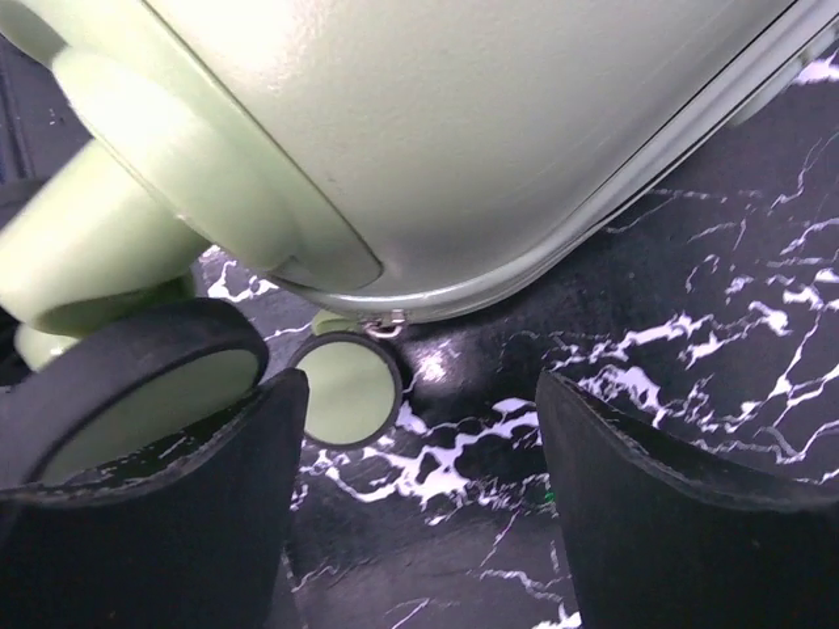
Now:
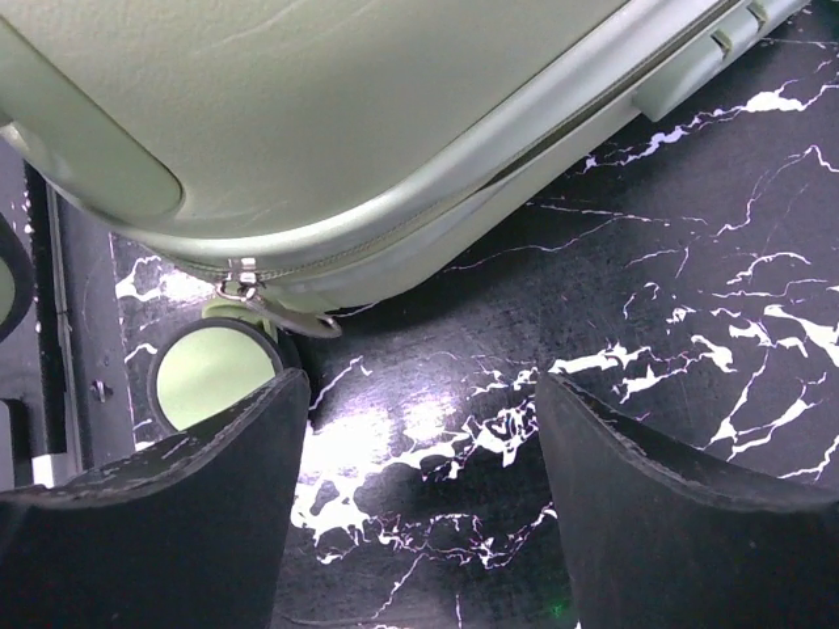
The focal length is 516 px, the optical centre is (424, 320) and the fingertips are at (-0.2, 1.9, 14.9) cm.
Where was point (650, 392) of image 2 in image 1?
[713, 357]
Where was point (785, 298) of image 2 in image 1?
[835, 262]
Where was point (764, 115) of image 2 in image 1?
[814, 87]
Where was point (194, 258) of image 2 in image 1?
[363, 311]
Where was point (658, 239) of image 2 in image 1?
[717, 214]
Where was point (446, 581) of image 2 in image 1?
[539, 530]
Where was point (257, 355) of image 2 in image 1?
[375, 362]
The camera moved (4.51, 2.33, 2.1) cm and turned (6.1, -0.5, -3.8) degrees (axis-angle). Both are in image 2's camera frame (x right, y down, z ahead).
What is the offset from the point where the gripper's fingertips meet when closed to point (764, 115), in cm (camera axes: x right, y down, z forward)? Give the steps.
In image 1: (814, 87)
Lens distortion: small
With the camera's turn undone = (814, 87) rotated by (-6.1, 0.5, 3.8) degrees = (818, 174)
Shift in y = 174 − 115 = 59 px
Pixels from centre = 174 − 320 = -146 px
Depth = (focal length × move down − pixels from centre × move ahead) ÷ shift = (516 × 2.33 − (-146) × 2.1) ÷ 59 = (1202.28 − (-306.6)) ÷ 59 = 1508.88 ÷ 59 = 25.6 cm
Right of the camera ≈ 17.2 cm
Down from the camera ≈ -10.3 cm
Offset = (right, down, depth) − fingertips = (17.2, -10.3, 25.6) − (-0.2, 1.9, 14.9) = (17.4, -12.2, 10.7) cm
Is that point where the fingertips would close? no
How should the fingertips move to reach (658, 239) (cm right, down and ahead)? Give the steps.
In image 1: (717, 214)
Lens distortion: small
With the camera's turn undone = (717, 214) rotated by (-6.1, 0.5, 3.8) degrees = (723, 289)
Shift in x = 723 − 658 = 65 px
Pixels from centre = 723 − 424 = 299 px
Depth = (focal length × move right − pixels from centre × move ahead) ÷ shift = (516 × 4.51 − 299 × 2.1) ÷ 65 = (2327.16 − 627.9) ÷ 65 = 1699.26 ÷ 65 = 26.1 cm
Right of the camera = (x − centre x) × depth ÷ focal length = (658 − 424) × 26.1 ÷ 516 = 11.8 cm
Down from the camera = (y − centre y) × depth ÷ focal length = (239 − 320) × 26.1 ÷ 516 = -4.1 cm
Offset = (right, down, depth) − fingertips = (11.8, -4.1, 26.1) − (-0.2, 1.9, 14.9) = (12.0, -6.0, 11.2) cm
Is that point where the fingertips would close? no
